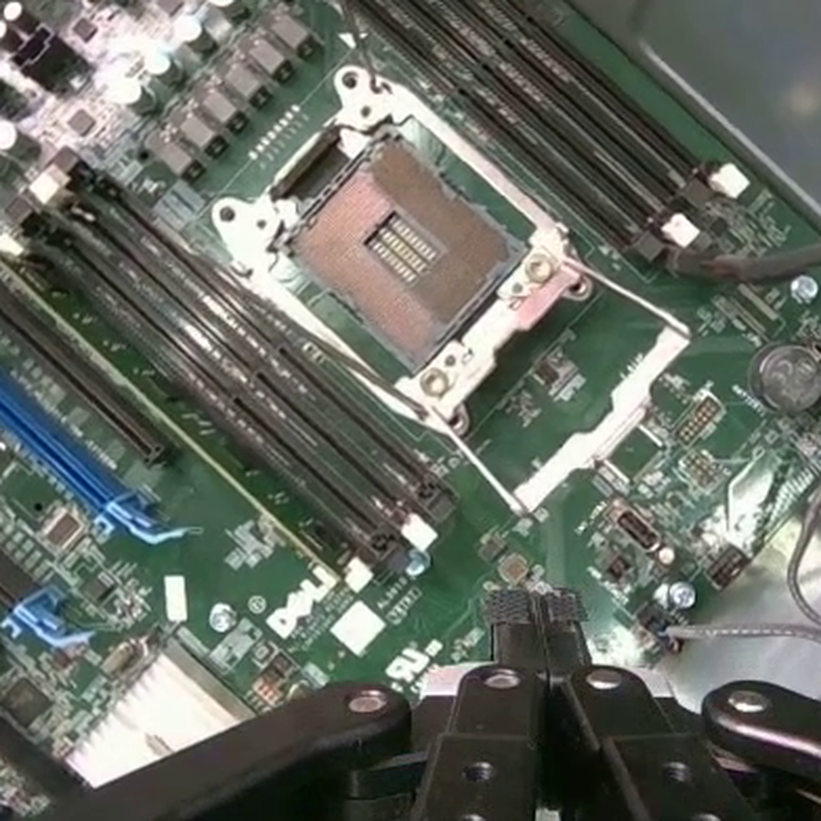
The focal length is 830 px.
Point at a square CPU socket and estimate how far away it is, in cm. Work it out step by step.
Position in the image: (397, 246)
Edge pixels: (336, 190), (472, 312)
Span in the image = sqrt((472 - 336)^2 + (312 - 190)^2) = 183 px
Actual span: about 5.6 cm
Distance = focal length * actual span / span in the image = 830 * 5.6 / 183 = 25.4 cm
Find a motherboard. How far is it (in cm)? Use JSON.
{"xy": [263, 330], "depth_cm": 25.3}
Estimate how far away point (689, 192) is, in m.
0.234
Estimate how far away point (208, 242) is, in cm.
25.4
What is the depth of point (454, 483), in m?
0.254
